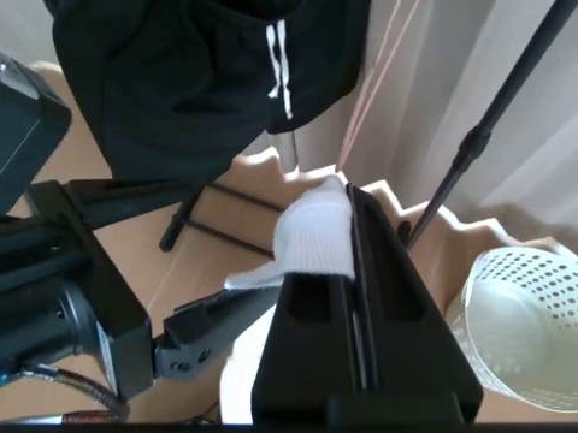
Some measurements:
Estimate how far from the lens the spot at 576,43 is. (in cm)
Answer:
65.7
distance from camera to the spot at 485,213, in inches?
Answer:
50.6
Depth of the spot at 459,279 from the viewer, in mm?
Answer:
1312
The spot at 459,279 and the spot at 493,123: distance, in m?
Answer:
0.925
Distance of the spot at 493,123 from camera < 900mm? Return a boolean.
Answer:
true
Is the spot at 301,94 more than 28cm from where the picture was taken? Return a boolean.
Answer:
true
